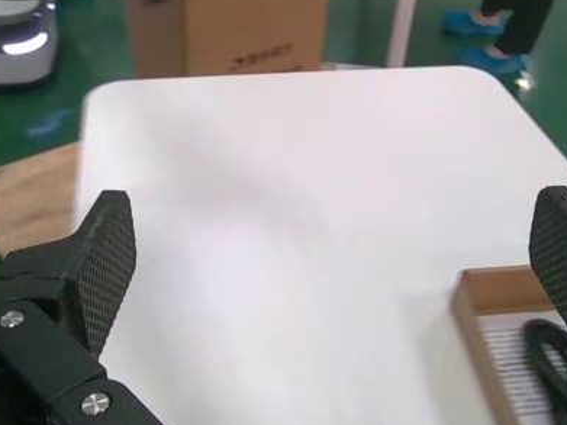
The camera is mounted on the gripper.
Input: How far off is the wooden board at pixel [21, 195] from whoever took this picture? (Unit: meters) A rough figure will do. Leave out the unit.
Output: 1.63
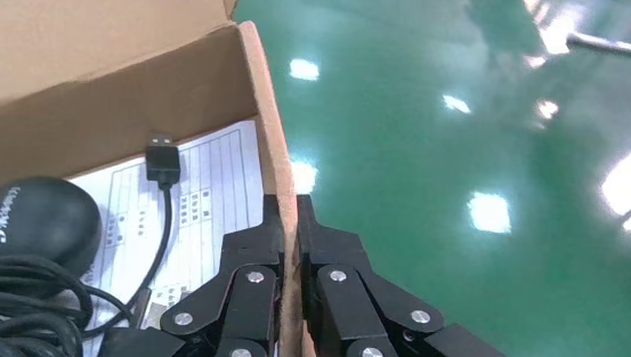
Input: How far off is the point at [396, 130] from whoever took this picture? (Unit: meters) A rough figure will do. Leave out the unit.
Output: 1.91
